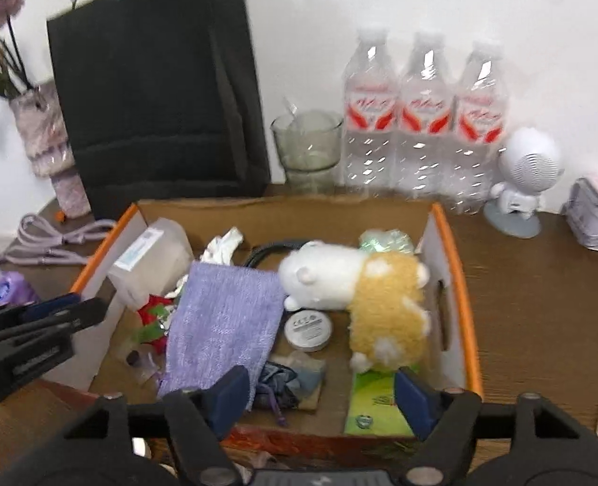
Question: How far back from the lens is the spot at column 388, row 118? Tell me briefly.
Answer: Roughly 0.369 m from the viewpoint.

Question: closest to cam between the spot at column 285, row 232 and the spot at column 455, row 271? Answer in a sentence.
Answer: The spot at column 455, row 271 is the nearer one.

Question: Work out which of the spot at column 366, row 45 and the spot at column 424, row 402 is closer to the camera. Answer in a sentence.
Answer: I'd say the spot at column 424, row 402.

